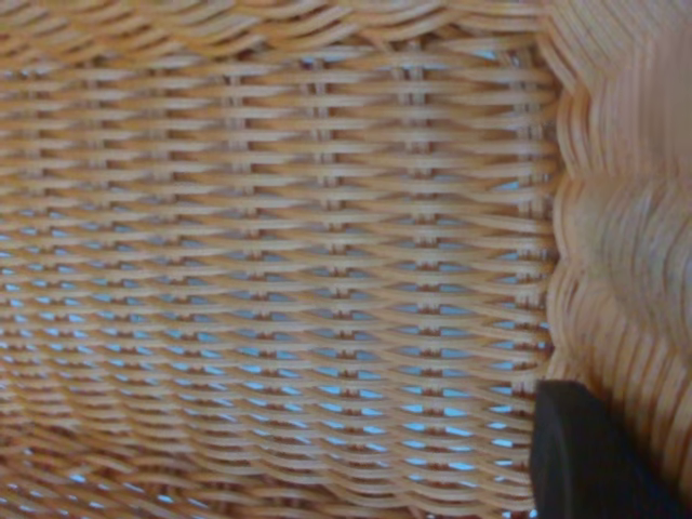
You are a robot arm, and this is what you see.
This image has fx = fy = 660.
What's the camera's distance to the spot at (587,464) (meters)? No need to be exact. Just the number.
0.09

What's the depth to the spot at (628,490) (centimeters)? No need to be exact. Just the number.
9

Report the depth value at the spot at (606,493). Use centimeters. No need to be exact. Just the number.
9

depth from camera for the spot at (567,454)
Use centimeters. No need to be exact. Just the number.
10

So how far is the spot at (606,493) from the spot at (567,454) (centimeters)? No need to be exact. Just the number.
1

